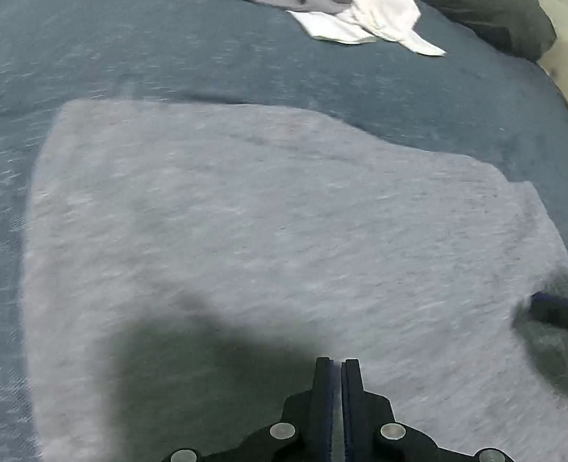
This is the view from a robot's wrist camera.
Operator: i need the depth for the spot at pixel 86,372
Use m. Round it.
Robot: 0.10 m
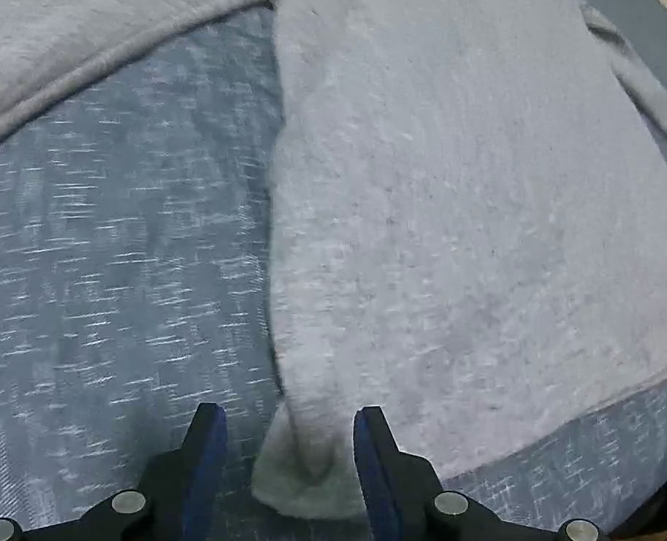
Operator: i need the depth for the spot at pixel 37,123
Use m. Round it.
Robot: 0.20 m
